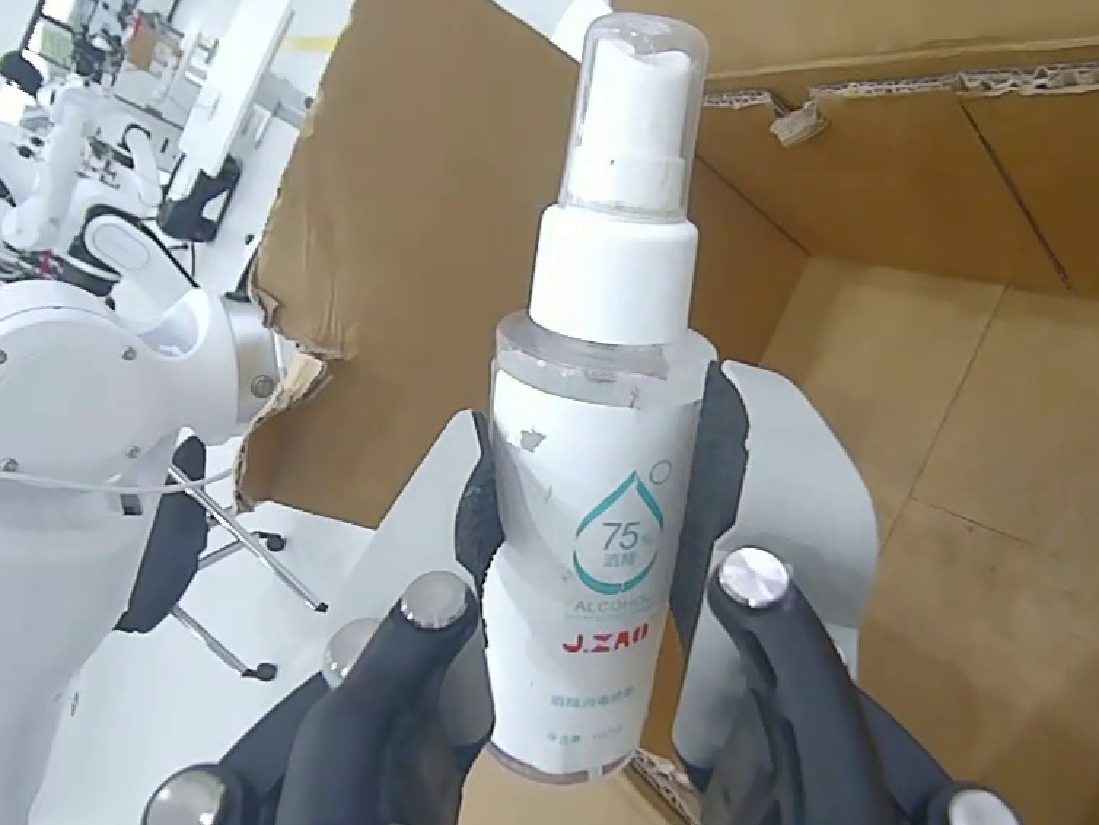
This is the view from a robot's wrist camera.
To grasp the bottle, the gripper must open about 3.5 centimeters.
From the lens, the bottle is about 11.2 centimeters away.
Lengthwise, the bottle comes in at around 13.5 centimeters.
